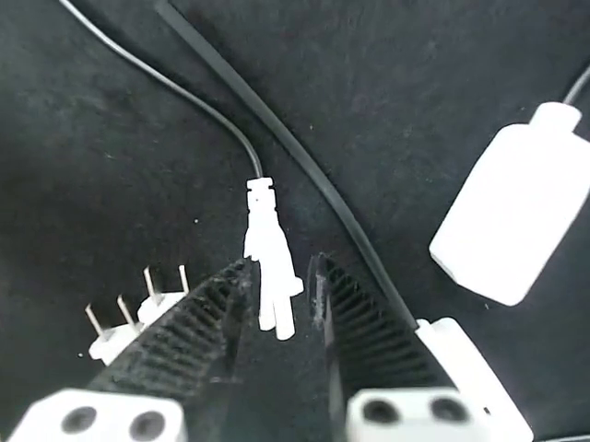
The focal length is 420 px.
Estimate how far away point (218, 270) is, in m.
0.15
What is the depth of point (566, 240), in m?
0.14
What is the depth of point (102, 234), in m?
0.15
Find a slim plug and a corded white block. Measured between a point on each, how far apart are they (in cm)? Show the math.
Slim plug: at (269, 243), depth ≈ 12.6 cm
Corded white block: at (512, 222), depth ≈ 11.7 cm
Offset across the image ≈ 6.8 cm
Depth offset = 12.6 - 11.7 = 0.9 cm
Distance = sqrt(offset across the image^2 + depth offset^2) = sqrt(6.8^2 + 0.9^2) = 6.9 cm
